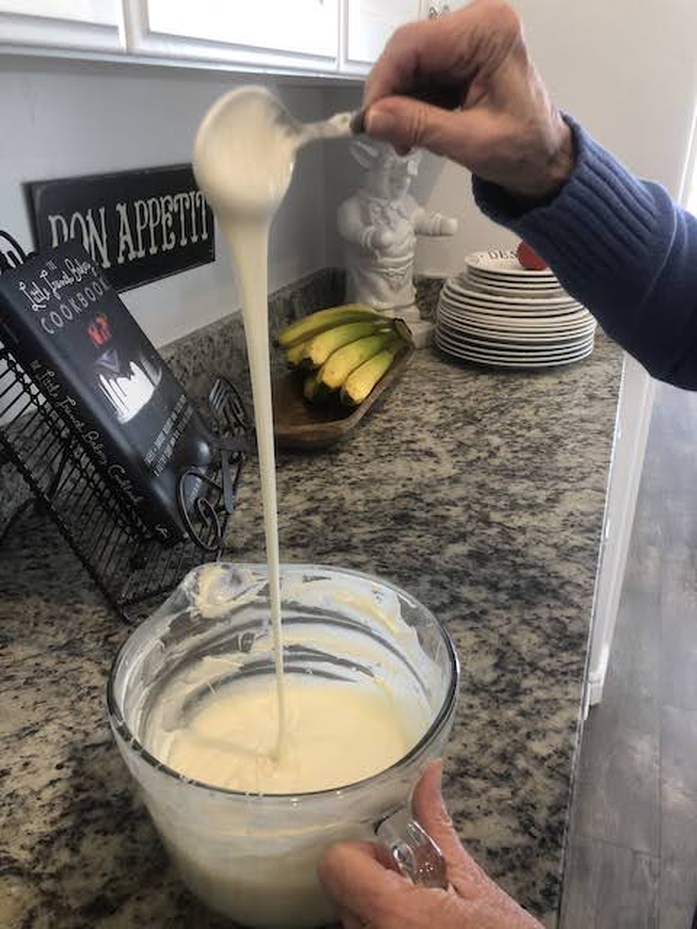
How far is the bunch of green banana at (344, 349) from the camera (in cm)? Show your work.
Edge pixels: (277, 340), (410, 340)
True span ≈ 20.5 cm
Apparent span = 410 - 277 = 133 px
Focal length ≈ 790 px
Depth = focal length · true span / apparent span = 790 · 20.5 / 133 = 121.8 cm
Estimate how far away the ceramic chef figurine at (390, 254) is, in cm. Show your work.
Edge pixels: (416, 154), (418, 344)
True span ≈ 34.2 cm
Apparent span = √((418 - 416)² + (344 - 154)²) = 190 px
Depth = focal length · true span / apparent span = 790 · 34.2 / 190 = 142.2 cm
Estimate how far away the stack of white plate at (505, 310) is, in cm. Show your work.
Edge pixels: (434, 322), (596, 322)
True span ≈ 28.0 cm
Apparent span = 596 - 434 = 162 px
Depth = focal length · true span / apparent span = 790 · 28.0 / 162 = 136.5 cm
